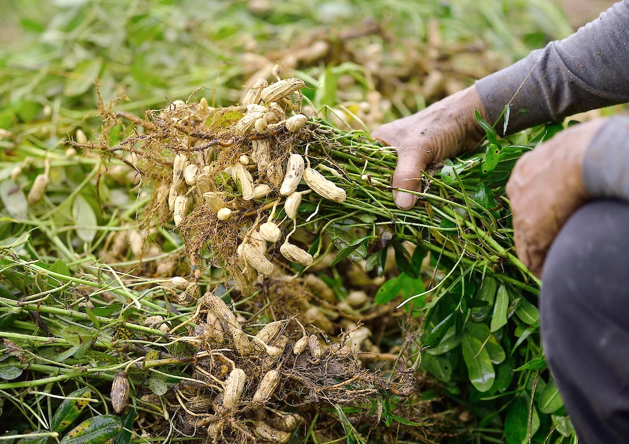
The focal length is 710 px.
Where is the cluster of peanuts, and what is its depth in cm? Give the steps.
Location: (245, 172)
Edges: (245, 291), (258, 80)
Span in pixels = sqrt((258 - 245)**2 + (291 - 80)**2) = 211 px
Physical span ~ 16.5 cm
Depth = focal length * physical span / span in pixels = 710 * 16.5 / 211 = 55.5 cm
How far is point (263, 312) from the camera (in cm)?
62.6
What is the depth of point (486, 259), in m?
0.562
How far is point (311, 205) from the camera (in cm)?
57.0
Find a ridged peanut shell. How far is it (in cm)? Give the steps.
Location: (323, 185)
Edges: (303, 171), (344, 201)
Span in pixels = sqrt((344 - 303)**2 + (201 - 171)**2) = 51 px
Physical span ~ 3.8 cm
Depth = focal length * physical span / span in pixels = 710 * 3.8 / 51 = 52.9 cm
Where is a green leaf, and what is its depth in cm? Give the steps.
Location: (477, 362)
Edges: (466, 328), (487, 390)
Span in pixels = sqrt((487 - 466)**2 + (390 - 328)**2) = 65 px
Physical span ~ 5.6 cm
Depth = focal length * physical span / span in pixels = 710 * 5.6 / 65 = 61.2 cm
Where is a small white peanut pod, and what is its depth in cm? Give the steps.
Location: (281, 89)
Edges: (261, 97), (302, 81)
Span in pixels = sqrt((302 - 261)**2 + (97 - 81)**2) = 44 px
Physical span ~ 3.4 cm
Depth = focal length * physical span / span in pixels = 710 * 3.4 / 44 = 54.9 cm
